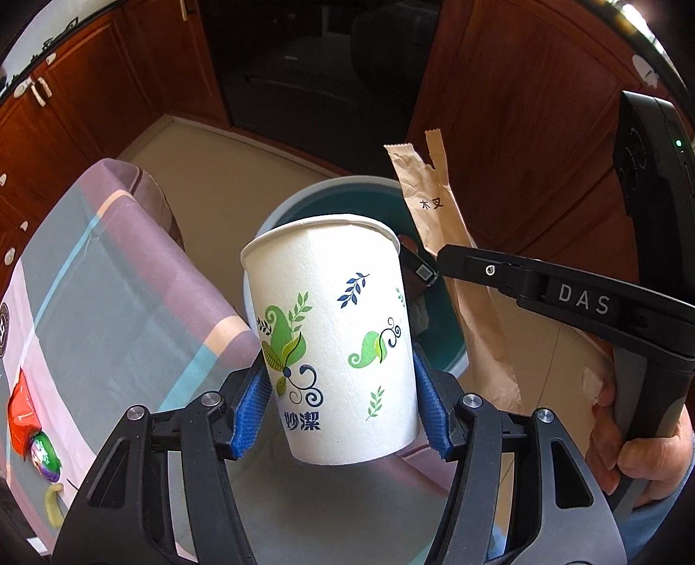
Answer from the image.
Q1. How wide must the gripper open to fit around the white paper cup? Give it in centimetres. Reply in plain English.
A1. The white paper cup measures 5.2cm across.

